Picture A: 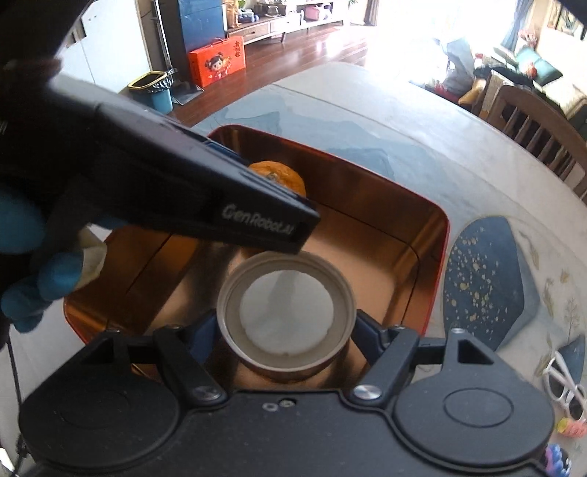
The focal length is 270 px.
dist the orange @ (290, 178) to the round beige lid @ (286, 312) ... 89 millimeters
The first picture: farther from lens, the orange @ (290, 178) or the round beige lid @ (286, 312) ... The orange
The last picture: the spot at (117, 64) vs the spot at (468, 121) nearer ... The spot at (468, 121)
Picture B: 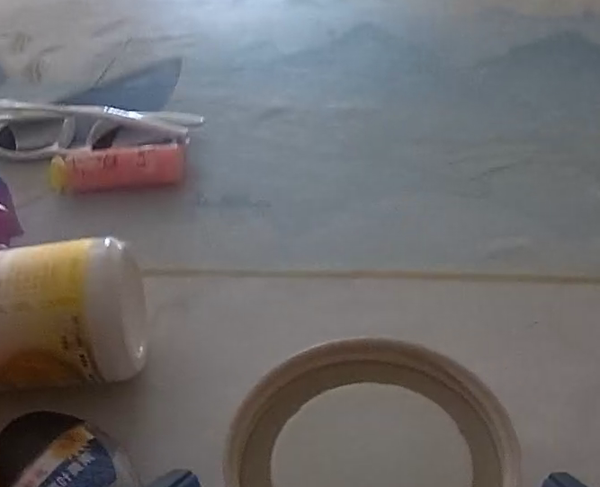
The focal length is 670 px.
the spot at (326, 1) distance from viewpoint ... 437 millimeters
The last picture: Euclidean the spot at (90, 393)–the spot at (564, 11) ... 400 millimeters
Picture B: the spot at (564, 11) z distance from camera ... 431 millimeters
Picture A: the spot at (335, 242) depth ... 211 millimeters
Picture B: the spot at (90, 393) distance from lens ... 210 millimeters
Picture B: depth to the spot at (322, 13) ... 420 millimeters
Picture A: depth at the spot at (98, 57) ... 1004 millimeters
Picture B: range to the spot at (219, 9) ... 433 millimeters
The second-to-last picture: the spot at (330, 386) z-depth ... 159 millimeters
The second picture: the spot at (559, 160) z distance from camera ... 295 millimeters
